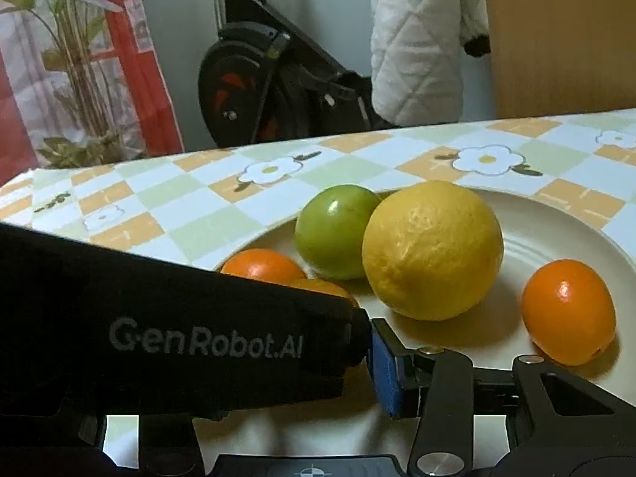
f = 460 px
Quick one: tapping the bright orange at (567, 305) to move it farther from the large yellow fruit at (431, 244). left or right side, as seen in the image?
left
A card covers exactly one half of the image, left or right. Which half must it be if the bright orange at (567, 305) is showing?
left
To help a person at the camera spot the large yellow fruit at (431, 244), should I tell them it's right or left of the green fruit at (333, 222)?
right
